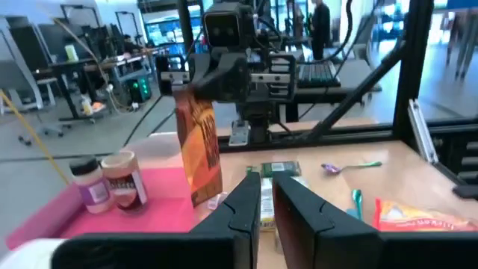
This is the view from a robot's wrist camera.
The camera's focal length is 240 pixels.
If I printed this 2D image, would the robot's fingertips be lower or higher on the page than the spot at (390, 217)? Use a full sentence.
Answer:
The robot's fingertips are higher in the 2D image.
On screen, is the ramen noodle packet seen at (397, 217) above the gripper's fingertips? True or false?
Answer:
False.
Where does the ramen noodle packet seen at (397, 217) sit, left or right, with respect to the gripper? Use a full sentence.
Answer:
From the hand's current position, the ramen noodle packet seen at (397, 217) is to the right.
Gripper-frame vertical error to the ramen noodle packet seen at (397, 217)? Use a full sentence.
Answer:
For the arm to point straight at the ramen noodle packet seen at (397, 217), its up/down shift in the gripper's own frame is 17.0 cm down.
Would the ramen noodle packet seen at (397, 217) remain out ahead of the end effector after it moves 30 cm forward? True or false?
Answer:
false
